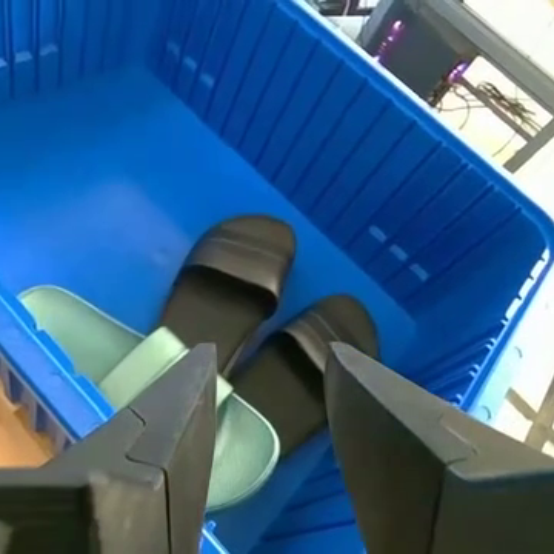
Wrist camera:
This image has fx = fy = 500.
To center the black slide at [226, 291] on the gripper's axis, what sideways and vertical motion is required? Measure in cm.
In the gripper's own frame, pointing the fingers straight at the black slide at [226, 291] calls for a shift of 1.4 centimeters left and 13.1 centimeters down.
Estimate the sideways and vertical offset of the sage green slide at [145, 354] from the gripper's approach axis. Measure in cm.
It's 7.4 centimeters left and 13.0 centimeters down in the gripper's frame.
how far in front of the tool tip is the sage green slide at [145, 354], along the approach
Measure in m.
The sage green slide at [145, 354]: 0.238 meters.
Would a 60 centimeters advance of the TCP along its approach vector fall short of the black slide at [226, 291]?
No
